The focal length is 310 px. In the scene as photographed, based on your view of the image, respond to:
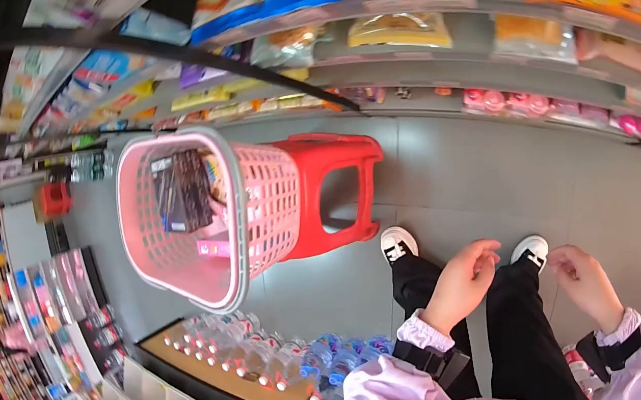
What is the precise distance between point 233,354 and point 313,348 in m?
0.362

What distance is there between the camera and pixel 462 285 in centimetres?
32.5

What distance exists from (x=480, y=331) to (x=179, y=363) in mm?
1324

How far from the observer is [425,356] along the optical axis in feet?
0.986

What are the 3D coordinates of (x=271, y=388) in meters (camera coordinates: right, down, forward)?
(-0.214, 0.709, 1.036)

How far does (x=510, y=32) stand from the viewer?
0.338m

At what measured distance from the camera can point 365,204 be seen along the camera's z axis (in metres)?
0.959

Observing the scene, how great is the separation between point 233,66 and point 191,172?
0.237m

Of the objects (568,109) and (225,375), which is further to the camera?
(225,375)

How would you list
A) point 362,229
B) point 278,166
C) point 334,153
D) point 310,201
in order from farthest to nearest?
point 362,229, point 334,153, point 310,201, point 278,166

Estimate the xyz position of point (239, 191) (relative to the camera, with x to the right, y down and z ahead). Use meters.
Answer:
(-0.114, -0.013, 0.434)

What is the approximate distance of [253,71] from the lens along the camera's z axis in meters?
0.539

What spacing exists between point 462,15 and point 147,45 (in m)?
0.476

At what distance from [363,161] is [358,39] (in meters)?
0.517

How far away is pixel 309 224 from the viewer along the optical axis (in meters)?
0.752

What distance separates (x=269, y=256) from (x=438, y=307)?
0.335 meters

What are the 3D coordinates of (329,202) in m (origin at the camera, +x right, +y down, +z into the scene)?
(0.037, 0.008, 1.227)

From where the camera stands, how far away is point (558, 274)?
0.302 metres

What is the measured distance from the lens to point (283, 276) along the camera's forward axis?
1389 millimetres

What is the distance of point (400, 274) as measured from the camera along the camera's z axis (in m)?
0.930

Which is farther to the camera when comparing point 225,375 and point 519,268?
point 225,375

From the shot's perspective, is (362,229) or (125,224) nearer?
(125,224)

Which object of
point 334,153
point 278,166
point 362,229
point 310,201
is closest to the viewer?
point 278,166
